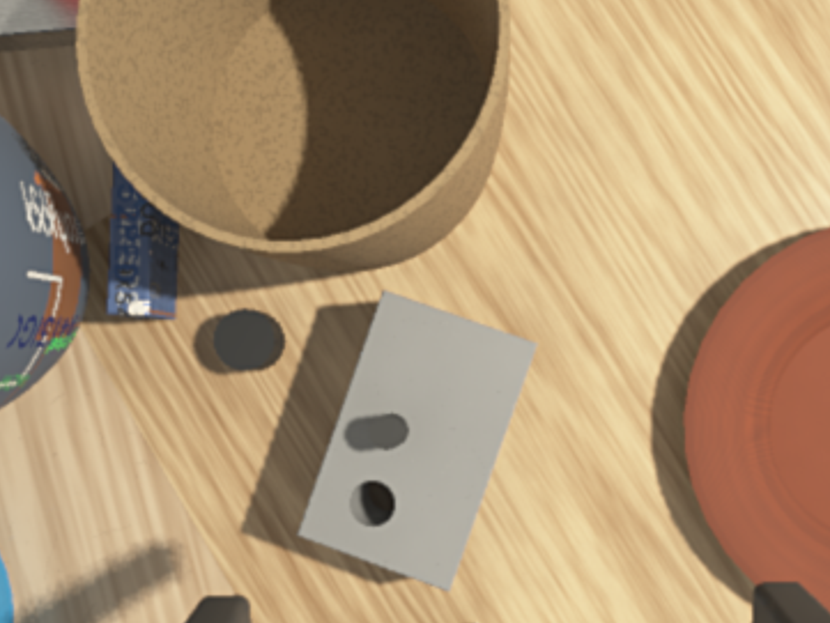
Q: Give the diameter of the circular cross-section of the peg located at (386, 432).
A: 1.1 cm
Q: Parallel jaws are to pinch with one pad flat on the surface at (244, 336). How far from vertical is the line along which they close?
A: 0 deg
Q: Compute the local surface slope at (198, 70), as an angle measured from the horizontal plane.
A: 85 deg
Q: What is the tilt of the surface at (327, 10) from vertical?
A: 90 deg
